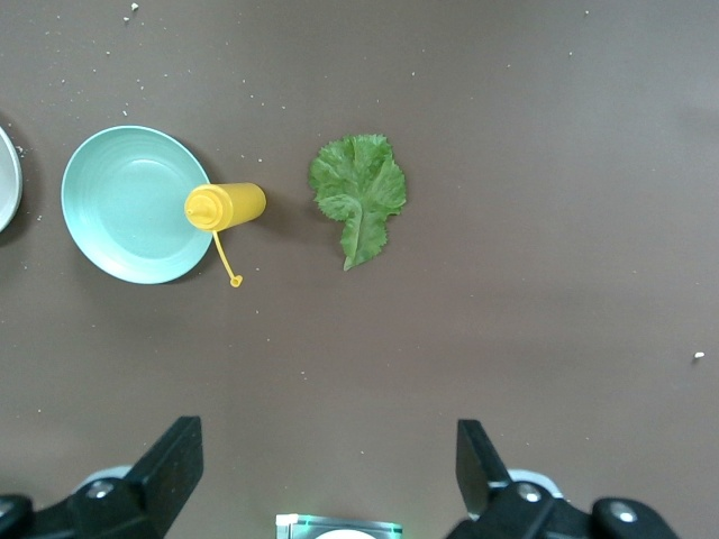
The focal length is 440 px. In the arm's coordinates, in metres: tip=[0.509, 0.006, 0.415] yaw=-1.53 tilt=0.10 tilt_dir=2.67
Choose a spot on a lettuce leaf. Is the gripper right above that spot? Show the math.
Lettuce leaf: at (355, 174)
Going straight down, the gripper lands at: (365, 254)
Offset right in the image ≈ -0.012 m
Offset up in the image ≈ 0.103 m
Image right, in the arm's axes = (cos(yaw), sin(yaw)) = (cos(-1.53), sin(-1.53)) = (0.041, -0.999)
Image up, in the arm's axes = (-sin(yaw), cos(yaw)) = (0.999, 0.041)
Move = offset right * image right + offset up * image up = -0.012 * (0.041, -0.999) + 0.103 * (0.999, 0.041) = (0.102, 0.016) m
Goal = tip + move = (0.509, 0.006) + (0.102, 0.016) = (0.611, 0.022) m
Length of the move = sqrt(0.102^2 + 0.016^2) = 0.103 m
Lined up (within 0.02 m)? 0.103 >= 0.02, so no
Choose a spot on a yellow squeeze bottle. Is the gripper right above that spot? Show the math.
Yellow squeeze bottle: at (216, 208)
Going straight down, the gripper lands at: (365, 254)
Offset right in the image ≈ -0.137 m
Offset up in the image ≈ 0.070 m
Image right, in the arm's axes = (cos(yaw), sin(yaw)) = (cos(-1.53), sin(-1.53)) = (0.041, -0.999)
Image up, in the arm's axes = (-sin(yaw), cos(yaw)) = (0.999, 0.041)
Move = offset right * image right + offset up * image up = -0.137 * (0.041, -0.999) + 0.070 * (0.999, 0.041) = (0.064, 0.140) m
Goal = tip + move = (0.509, 0.006) + (0.064, 0.140) = (0.573, 0.146) m
Length of the move = sqrt(0.064^2 + 0.140^2) = 0.154 m
Lined up (within 0.02 m)? 0.154 >= 0.02, so no
